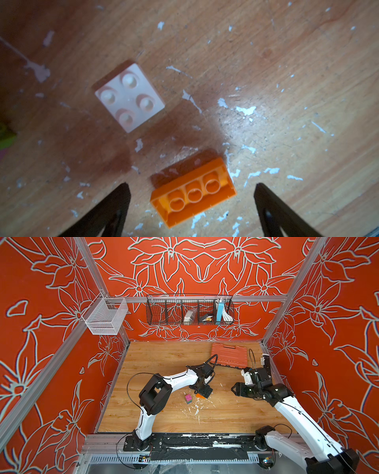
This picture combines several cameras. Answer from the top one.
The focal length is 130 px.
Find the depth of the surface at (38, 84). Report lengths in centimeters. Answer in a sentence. Relative to the camera, the surface at (38, 84) sits at a depth of 8.5 cm.
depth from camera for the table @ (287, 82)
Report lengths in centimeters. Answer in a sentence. The photo places the table @ (287, 82) at a depth of 10.6 cm.
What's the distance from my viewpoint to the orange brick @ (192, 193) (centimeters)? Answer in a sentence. Seen from the camera, the orange brick @ (192, 193) lies at a depth of 11.0 cm.
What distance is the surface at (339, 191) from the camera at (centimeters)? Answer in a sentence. The surface at (339, 191) has a depth from the camera of 14.4 cm.
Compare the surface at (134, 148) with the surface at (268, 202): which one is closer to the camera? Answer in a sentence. In this photo, of the surface at (134, 148) and the surface at (268, 202), the one closer to the camera is the surface at (268, 202).
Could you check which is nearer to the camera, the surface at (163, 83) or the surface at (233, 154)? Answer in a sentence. Comparing the surface at (163, 83) with the surface at (233, 154), the nearer to the camera is the surface at (163, 83).
